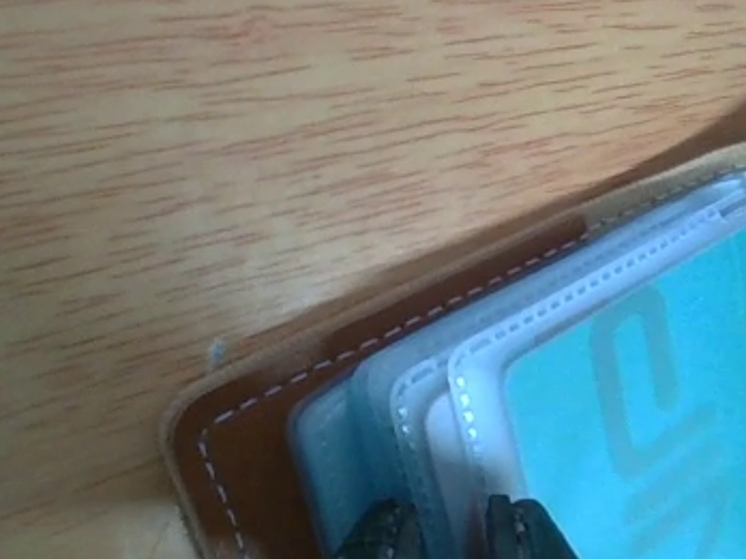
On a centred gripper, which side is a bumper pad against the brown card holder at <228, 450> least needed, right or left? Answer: Right.
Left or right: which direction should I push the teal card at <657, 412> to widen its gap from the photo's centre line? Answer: Right.
